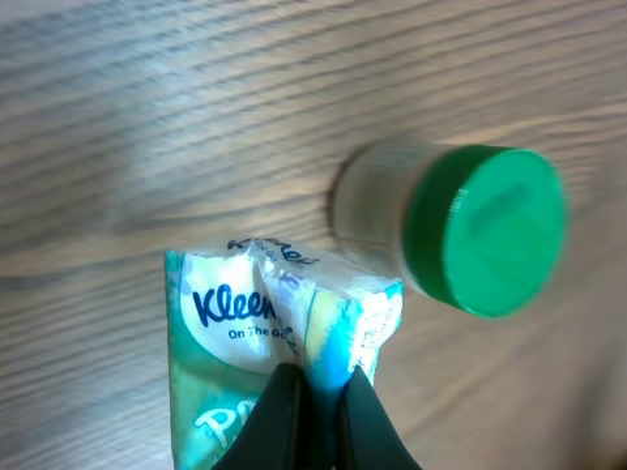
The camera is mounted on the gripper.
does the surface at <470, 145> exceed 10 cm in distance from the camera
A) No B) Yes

B

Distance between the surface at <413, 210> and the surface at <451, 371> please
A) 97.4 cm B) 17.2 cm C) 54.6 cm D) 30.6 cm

B

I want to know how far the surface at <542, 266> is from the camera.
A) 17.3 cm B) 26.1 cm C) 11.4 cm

A

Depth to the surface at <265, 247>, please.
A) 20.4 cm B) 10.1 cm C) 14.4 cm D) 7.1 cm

B

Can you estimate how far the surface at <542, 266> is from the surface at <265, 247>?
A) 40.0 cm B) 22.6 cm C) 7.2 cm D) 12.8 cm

D

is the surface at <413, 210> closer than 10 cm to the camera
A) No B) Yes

A

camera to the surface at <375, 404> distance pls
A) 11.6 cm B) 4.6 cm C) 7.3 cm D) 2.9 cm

C

